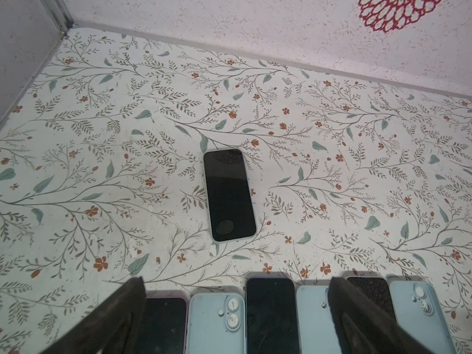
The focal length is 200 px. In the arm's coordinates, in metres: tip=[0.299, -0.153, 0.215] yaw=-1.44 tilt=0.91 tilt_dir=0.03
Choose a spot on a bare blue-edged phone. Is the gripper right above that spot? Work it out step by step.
Bare blue-edged phone: at (216, 311)
Spot straight below the gripper: (216, 281)
Offset right in the image ≈ 0.002 m
Offset up in the image ≈ -0.034 m
Image right, in the arm's axes = (cos(yaw), sin(yaw)) = (cos(-1.44), sin(-1.44)) = (0.130, -0.991)
Image up, in the arm's axes = (-sin(yaw), cos(yaw)) = (0.991, 0.130)
Move = offset right × image right + offset up × image up = 0.002 × (0.130, -0.991) + (-0.034) × (0.991, 0.130) = (-0.033, -0.006) m
Goal = tip + move = (0.299, -0.153) + (-0.033, -0.006) = (0.266, -0.159) m
Length of the move = √((-0.033)² + (-0.006)²) = 0.034 m
Lined up (within 0.02 m)? 0.034 ≥ 0.02, so no
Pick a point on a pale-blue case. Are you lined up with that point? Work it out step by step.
Pale-blue case: at (319, 338)
Spot straight below the gripper: (216, 281)
Offset right in the image ≈ 0.142 m
Offset up in the image ≈ -0.068 m
Image right, in the arm's axes = (cos(yaw), sin(yaw)) = (cos(-1.44), sin(-1.44)) = (0.130, -0.991)
Image up, in the arm's axes = (-sin(yaw), cos(yaw)) = (0.991, 0.130)
Move = offset right × image right + offset up × image up = 0.142 × (0.130, -0.991) + (-0.068) × (0.991, 0.130) = (-0.049, -0.150) m
Goal = tip + move = (0.299, -0.153) + (-0.049, -0.150) = (0.250, -0.303) m
Length of the move = √((-0.049)² + (-0.150)²) = 0.158 m
Lined up (within 0.02 m)? 0.158 ≥ 0.02, so no
